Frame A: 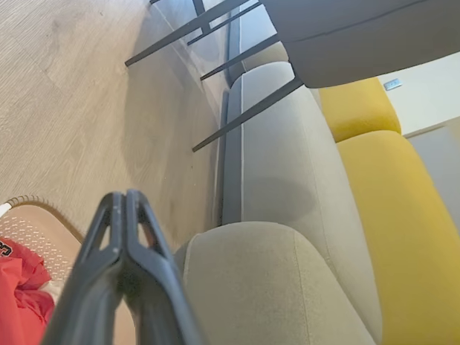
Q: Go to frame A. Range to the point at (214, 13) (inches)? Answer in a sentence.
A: From where the picture was taken, the point at (214, 13) is about 41.1 in away.
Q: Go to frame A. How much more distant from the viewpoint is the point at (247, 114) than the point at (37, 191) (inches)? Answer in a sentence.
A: The offset in depth of the point at (247, 114) relative to the point at (37, 191) is 26.6 in.
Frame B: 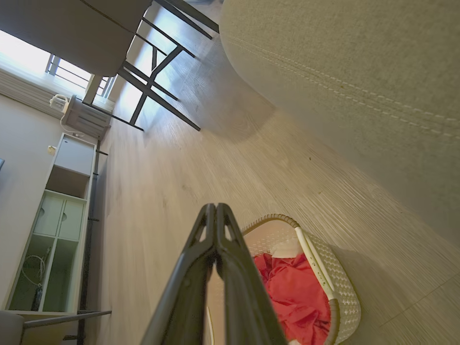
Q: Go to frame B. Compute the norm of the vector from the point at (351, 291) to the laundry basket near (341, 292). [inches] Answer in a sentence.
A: The real-world distance between the point at (351, 291) and the laundry basket near (341, 292) is approximately 3.2 in.
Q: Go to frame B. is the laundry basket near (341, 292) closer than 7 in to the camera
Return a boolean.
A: False
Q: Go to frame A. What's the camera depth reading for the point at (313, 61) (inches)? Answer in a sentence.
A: The distance from the camera to the point at (313, 61) is 42.9 in.
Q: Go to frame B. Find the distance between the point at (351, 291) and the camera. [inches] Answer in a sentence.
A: In camera coordinates, the point at (351, 291) has a depth of 16.4 in.
